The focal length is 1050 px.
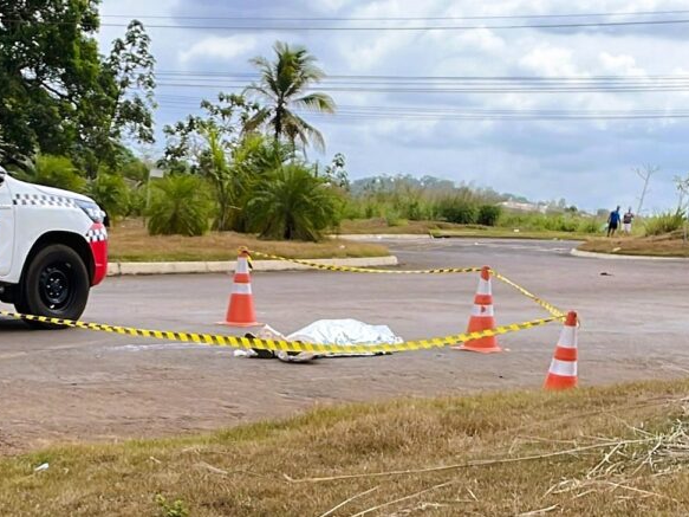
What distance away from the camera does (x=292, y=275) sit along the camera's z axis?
69.9 ft

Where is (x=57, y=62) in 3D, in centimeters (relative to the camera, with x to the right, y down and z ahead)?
(-896, -612, 3274)

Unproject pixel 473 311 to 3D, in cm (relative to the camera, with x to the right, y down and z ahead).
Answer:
(126, 52, 1031)

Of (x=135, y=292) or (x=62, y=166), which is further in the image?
(x=62, y=166)

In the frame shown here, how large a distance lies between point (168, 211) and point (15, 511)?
21.3m

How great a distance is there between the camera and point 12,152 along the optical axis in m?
31.5

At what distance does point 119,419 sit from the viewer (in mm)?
6574

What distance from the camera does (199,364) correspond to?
28.9ft

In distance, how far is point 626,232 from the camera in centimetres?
5135

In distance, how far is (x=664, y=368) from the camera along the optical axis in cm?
946

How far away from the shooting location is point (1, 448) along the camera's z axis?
223 inches

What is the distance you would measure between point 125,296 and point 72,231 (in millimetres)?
4190

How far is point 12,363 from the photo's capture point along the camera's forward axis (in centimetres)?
845

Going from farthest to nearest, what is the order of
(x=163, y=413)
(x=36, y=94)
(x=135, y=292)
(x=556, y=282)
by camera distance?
(x=36, y=94), (x=556, y=282), (x=135, y=292), (x=163, y=413)

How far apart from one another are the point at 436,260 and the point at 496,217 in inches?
1343

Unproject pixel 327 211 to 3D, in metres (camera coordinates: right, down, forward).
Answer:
(-0.43, -1.23, 27.32)

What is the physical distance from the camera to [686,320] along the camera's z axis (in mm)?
13945

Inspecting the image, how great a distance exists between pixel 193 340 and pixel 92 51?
27590mm

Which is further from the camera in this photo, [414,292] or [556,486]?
[414,292]

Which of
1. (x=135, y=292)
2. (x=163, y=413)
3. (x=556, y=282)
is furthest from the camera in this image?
(x=556, y=282)

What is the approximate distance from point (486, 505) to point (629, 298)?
549 inches

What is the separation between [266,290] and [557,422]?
38.0 feet

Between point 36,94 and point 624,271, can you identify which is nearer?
point 624,271
